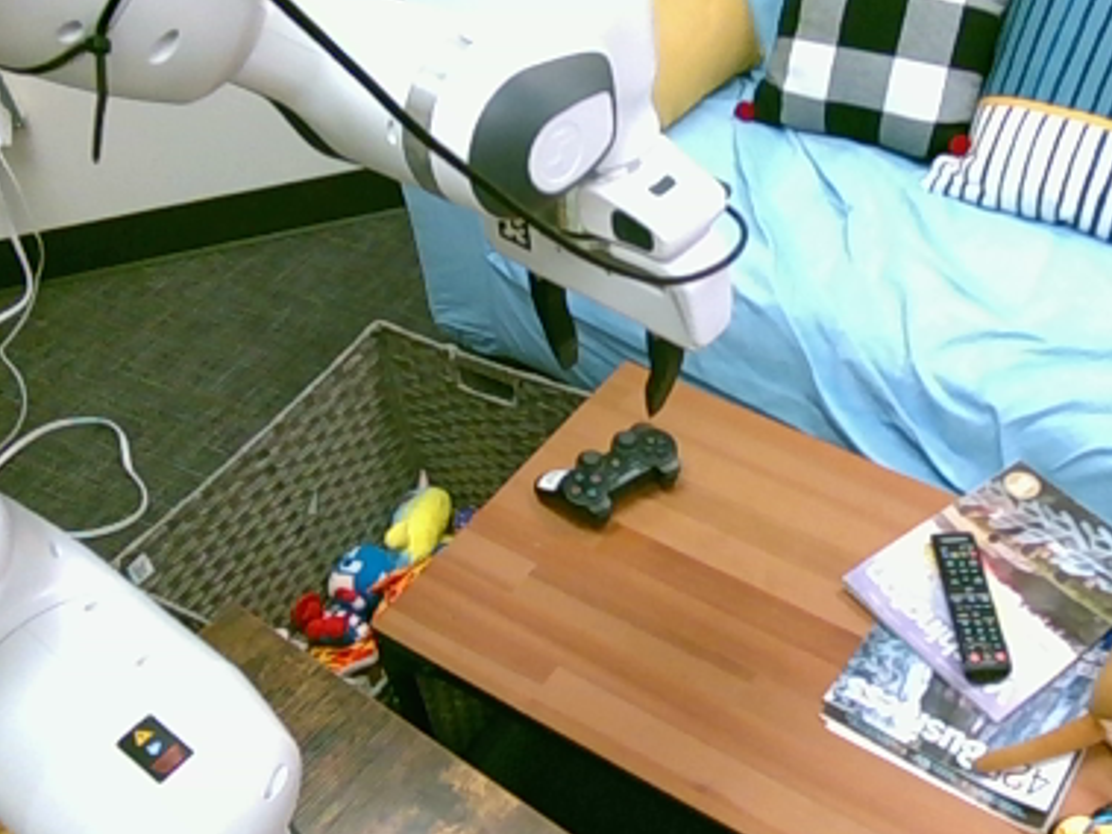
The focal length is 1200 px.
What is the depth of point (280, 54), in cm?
46.5
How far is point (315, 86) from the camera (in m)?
0.654
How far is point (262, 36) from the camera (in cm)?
45.2
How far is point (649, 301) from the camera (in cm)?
81.5
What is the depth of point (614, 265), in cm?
81.6
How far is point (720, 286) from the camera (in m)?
0.795
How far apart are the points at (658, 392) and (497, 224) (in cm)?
16.8
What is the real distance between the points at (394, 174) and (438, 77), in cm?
7.0
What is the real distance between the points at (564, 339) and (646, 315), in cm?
11.8
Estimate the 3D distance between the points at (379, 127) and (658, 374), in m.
0.280
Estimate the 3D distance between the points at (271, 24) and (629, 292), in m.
0.391
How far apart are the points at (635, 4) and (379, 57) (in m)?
0.147
